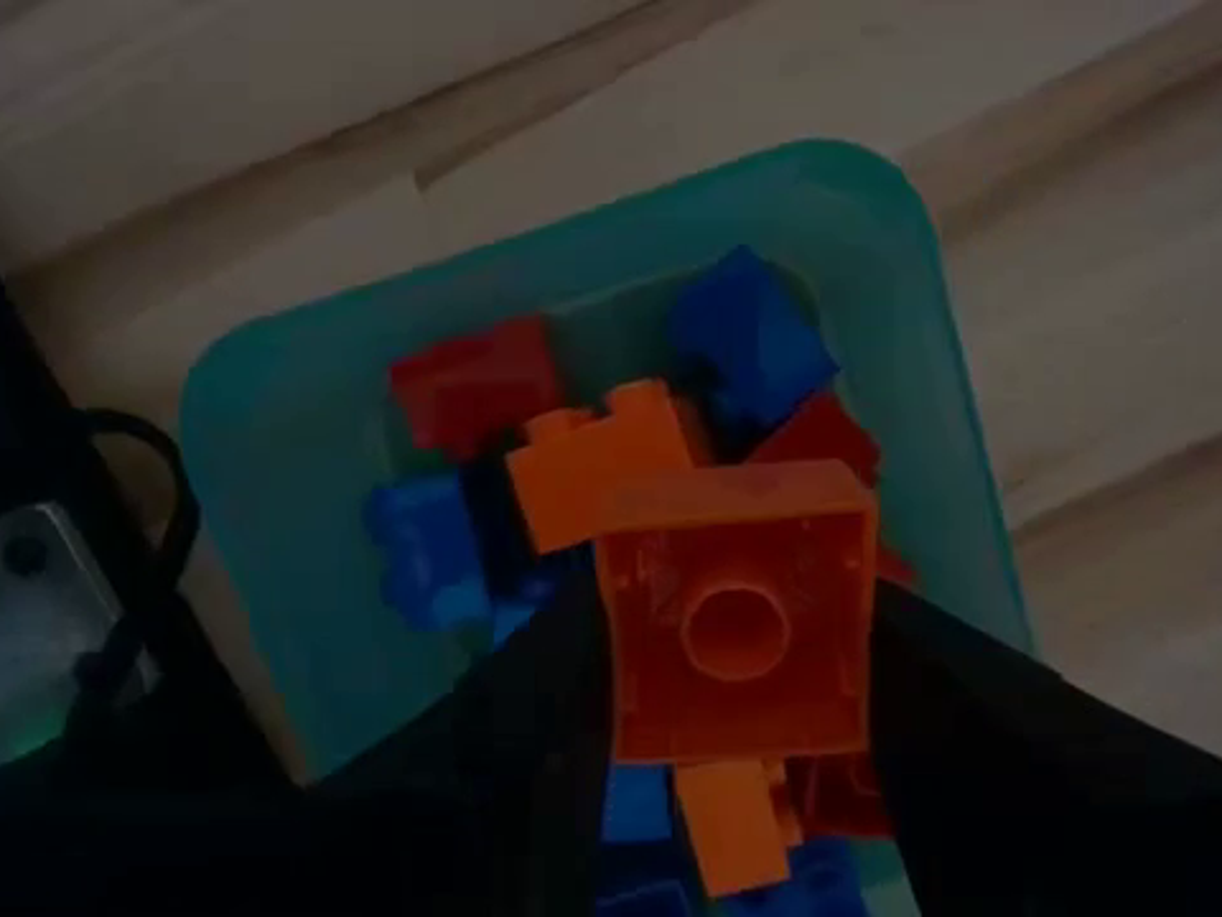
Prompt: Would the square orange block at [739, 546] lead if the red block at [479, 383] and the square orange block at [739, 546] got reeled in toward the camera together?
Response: Yes.

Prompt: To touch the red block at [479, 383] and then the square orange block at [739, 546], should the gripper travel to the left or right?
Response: Right.

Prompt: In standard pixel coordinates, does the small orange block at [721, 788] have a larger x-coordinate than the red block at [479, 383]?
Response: Yes.

